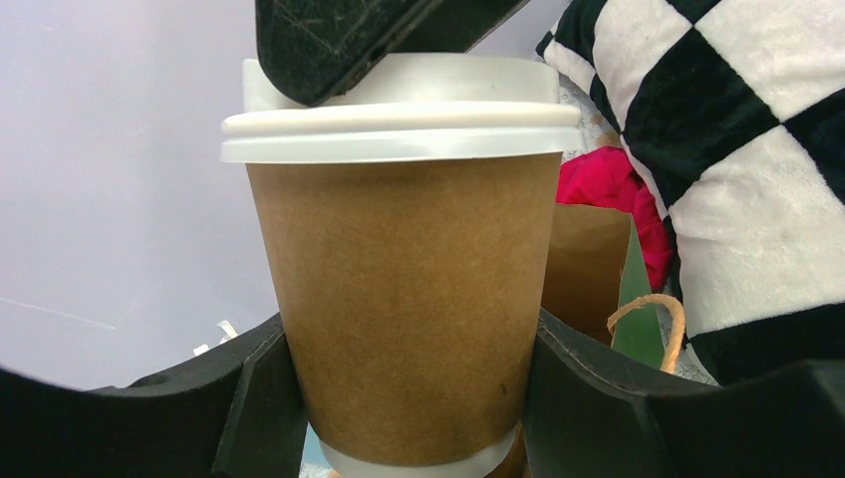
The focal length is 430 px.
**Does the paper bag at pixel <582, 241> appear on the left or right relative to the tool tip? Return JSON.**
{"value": "right"}

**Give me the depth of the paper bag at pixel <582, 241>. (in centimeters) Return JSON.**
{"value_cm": 27.2}

